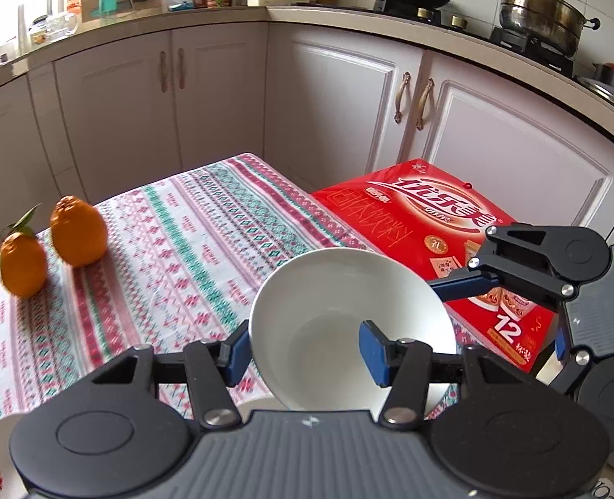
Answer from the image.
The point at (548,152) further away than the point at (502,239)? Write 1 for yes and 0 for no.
1
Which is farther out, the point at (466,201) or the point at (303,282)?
point at (466,201)
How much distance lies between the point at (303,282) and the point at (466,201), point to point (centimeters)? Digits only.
49.9
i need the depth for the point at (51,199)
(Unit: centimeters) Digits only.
73.1
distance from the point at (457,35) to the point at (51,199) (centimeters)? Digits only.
121.2
